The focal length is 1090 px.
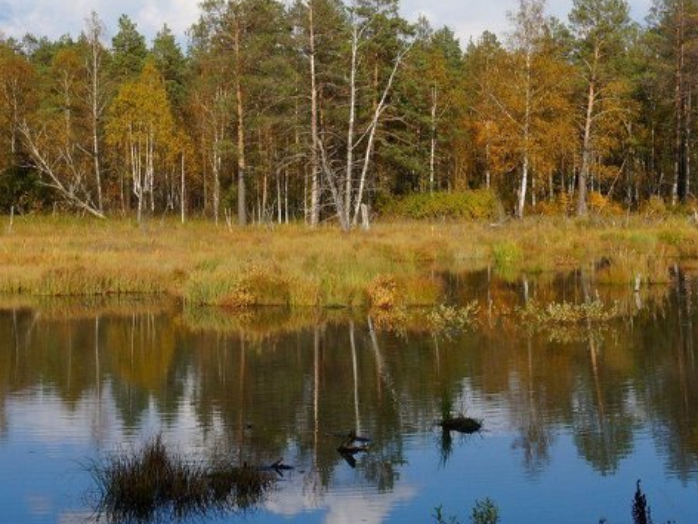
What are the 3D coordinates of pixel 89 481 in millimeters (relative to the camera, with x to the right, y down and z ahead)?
(-2596, 2185, 10935)

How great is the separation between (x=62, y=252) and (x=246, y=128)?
18.4 meters

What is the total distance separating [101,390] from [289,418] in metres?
3.55

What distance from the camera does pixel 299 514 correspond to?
988 centimetres

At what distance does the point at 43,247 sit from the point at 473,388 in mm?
21018

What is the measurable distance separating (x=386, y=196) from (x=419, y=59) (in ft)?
25.5

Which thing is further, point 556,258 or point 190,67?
point 190,67

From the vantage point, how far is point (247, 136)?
57.8 meters

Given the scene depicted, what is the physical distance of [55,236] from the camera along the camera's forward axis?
4014cm

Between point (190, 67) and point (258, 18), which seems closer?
point (258, 18)

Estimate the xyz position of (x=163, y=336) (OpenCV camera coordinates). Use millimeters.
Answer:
(-3578, 1426, 20960)

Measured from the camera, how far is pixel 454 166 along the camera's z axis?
68.0 metres

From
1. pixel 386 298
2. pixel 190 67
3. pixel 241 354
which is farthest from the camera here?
pixel 190 67

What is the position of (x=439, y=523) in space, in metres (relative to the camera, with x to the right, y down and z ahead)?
(0.77, 2.23, 9.53)

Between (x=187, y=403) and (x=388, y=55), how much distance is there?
40192 mm

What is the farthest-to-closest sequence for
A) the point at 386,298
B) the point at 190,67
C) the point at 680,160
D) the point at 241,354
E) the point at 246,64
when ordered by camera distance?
1. the point at 190,67
2. the point at 680,160
3. the point at 246,64
4. the point at 386,298
5. the point at 241,354

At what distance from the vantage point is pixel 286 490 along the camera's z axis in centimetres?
1059

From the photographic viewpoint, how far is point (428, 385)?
51.5 ft

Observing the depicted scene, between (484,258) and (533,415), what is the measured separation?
20.6m

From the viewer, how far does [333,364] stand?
1737 cm

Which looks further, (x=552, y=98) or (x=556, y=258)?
(x=552, y=98)

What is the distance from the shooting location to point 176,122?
59288 mm

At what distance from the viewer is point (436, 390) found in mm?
15367
